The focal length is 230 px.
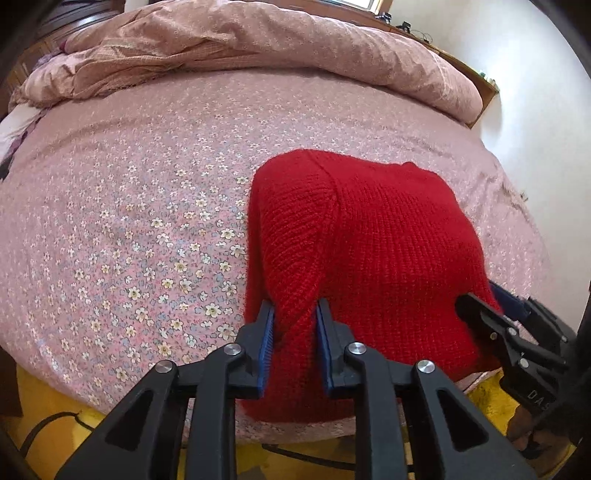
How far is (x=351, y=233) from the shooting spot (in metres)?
0.128

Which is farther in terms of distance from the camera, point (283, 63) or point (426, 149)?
point (283, 63)

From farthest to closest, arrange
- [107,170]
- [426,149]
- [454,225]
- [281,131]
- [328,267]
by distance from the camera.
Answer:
[426,149] > [281,131] > [107,170] > [454,225] > [328,267]

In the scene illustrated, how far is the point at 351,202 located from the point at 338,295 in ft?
0.190

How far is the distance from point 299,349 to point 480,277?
5.59 inches

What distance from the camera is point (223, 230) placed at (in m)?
0.195

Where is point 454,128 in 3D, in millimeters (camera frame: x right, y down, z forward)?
(498, -377, 513)

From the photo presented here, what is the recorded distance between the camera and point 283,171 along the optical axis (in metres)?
0.158

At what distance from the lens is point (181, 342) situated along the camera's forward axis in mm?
141

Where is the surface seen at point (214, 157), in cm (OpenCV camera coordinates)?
(-9.5, -10.5, 23.9)

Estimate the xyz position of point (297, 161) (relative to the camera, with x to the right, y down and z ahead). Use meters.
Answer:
(0.001, -0.067, 0.168)

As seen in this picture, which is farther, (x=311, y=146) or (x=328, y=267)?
(x=311, y=146)

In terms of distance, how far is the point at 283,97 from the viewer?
13.68 inches

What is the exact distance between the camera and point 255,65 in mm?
400

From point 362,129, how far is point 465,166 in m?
0.277

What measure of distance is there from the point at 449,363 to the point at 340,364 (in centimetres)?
8.9

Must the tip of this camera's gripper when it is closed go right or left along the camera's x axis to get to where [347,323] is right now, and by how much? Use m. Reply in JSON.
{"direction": "right", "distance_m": 0.027}

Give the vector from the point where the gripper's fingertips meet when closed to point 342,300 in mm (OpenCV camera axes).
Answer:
(25, -7, -14)

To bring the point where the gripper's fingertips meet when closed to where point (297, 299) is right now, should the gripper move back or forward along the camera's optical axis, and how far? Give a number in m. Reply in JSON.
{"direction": "back", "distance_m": 0.025}

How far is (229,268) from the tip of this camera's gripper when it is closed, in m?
0.075

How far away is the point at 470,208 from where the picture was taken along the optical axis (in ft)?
0.981

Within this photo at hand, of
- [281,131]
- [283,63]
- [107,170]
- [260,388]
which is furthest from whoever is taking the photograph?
[283,63]

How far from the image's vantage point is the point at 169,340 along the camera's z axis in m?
0.139

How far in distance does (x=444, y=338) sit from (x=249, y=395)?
0.377 ft

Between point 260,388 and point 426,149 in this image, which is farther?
point 426,149

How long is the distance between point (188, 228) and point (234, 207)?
0.159 ft

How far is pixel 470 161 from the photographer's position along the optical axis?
41.0 cm
